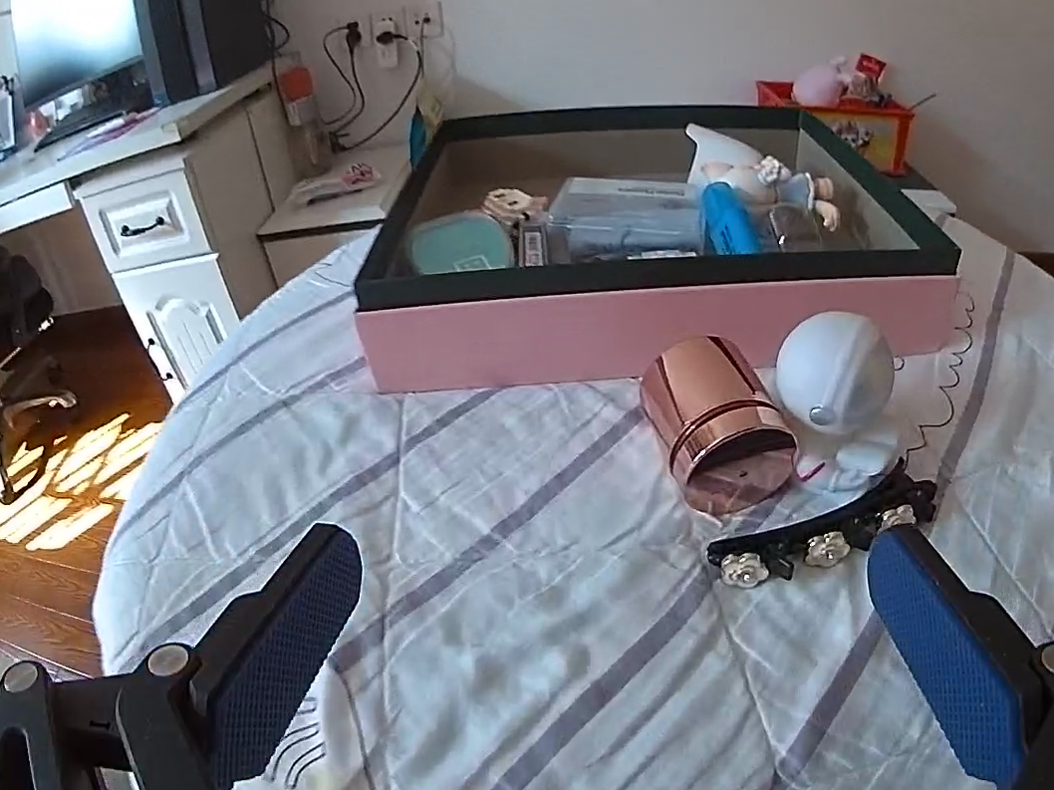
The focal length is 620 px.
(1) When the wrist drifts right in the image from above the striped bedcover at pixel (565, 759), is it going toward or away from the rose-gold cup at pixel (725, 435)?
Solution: toward
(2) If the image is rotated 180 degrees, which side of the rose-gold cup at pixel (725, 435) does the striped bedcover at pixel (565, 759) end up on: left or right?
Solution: right
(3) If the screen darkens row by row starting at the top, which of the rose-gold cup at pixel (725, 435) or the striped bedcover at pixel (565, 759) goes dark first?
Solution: the rose-gold cup
